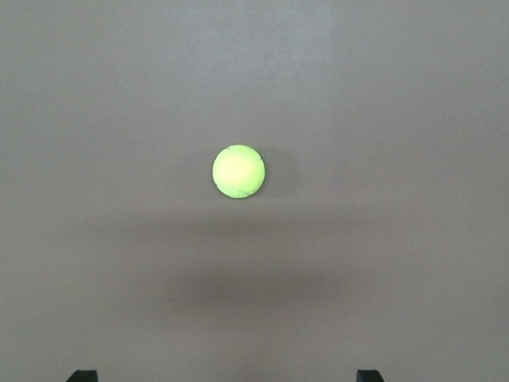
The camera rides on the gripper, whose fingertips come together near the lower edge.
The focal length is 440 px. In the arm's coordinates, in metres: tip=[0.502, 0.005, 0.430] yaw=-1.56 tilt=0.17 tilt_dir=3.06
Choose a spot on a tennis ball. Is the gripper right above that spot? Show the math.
Tennis ball: at (238, 167)
Spot straight below the gripper: (252, 183)
Error right in the image ≈ -0.016 m
Error up in the image ≈ 0.020 m
Image right, in the arm's axes = (cos(yaw), sin(yaw)) = (cos(-1.56), sin(-1.56)) = (0.011, -1.000)
Image up, in the arm's axes = (-sin(yaw), cos(yaw)) = (1.000, 0.011)
Move = error right * image right + error up * image up = -0.016 * (0.011, -1.000) + 0.020 * (1.000, 0.011) = (0.020, 0.016) m
Goal = tip + move = (0.502, 0.005) + (0.020, 0.016) = (0.522, 0.021) m
Distance to move = sqrt(0.020^2 + 0.016^2) = 0.026 m
Lined up (within 0.02 m)? 0.026 >= 0.02, so no
